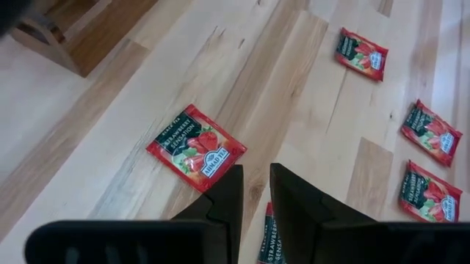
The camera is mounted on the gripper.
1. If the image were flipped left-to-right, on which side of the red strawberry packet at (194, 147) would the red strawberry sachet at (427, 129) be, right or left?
left
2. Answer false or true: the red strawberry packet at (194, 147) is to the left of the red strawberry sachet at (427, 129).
true
